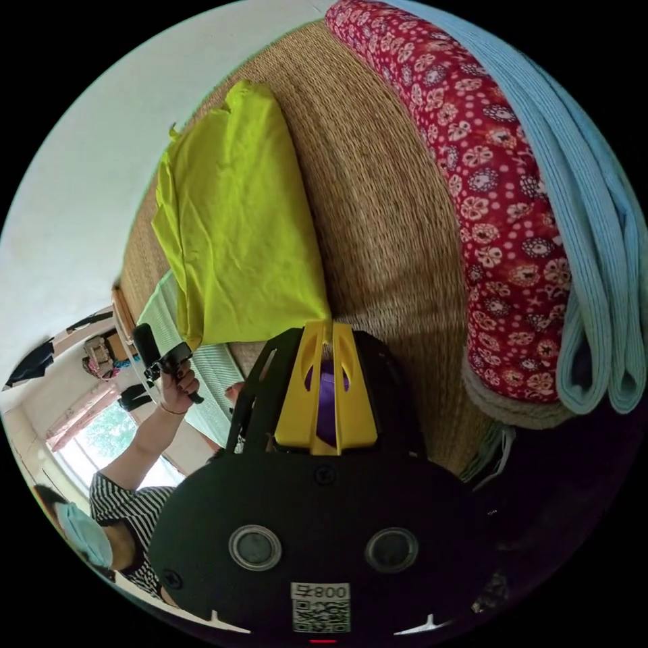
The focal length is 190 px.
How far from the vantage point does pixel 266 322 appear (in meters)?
0.249

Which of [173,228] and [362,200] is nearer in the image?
[362,200]

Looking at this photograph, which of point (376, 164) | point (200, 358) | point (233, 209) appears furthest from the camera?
point (200, 358)

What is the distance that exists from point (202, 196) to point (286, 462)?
33.6 centimetres

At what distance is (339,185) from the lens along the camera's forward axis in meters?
0.163

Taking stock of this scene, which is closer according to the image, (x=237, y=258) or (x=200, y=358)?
(x=237, y=258)

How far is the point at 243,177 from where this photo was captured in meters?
0.174

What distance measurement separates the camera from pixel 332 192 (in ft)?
0.555

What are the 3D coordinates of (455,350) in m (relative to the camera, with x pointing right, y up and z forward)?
(0.146, -0.022, 0.182)

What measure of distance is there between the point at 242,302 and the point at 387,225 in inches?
8.21

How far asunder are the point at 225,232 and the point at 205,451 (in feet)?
17.488

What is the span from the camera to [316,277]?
0.198 meters

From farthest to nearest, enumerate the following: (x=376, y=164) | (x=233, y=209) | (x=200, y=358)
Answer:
(x=200, y=358) → (x=233, y=209) → (x=376, y=164)

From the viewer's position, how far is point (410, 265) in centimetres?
17.0

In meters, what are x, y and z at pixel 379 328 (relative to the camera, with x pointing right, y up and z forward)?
(0.062, 0.003, 0.216)

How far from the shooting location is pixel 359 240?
0.182 meters

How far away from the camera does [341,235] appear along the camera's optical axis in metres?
0.188

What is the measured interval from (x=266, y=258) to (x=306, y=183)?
0.099 meters

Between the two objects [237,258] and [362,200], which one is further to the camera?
[237,258]

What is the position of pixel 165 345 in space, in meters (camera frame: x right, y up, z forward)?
(-0.674, -0.060, 0.629)

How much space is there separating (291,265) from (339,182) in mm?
104

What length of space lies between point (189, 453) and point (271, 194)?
5.272m

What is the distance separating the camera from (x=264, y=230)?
0.194m
